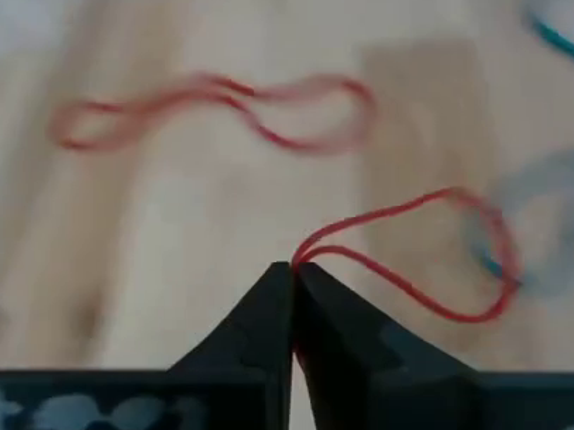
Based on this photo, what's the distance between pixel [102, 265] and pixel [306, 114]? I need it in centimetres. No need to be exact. 10 centimetres
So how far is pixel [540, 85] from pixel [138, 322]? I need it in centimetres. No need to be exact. 17 centimetres
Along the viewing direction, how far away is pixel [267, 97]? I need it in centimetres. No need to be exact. 20 centimetres
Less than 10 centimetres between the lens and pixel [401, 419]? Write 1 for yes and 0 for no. 1
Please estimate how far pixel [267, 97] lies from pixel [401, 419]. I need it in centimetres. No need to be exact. 16 centimetres
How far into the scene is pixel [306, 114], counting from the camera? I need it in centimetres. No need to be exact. 19 centimetres
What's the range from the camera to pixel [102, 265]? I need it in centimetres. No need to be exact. 17 centimetres
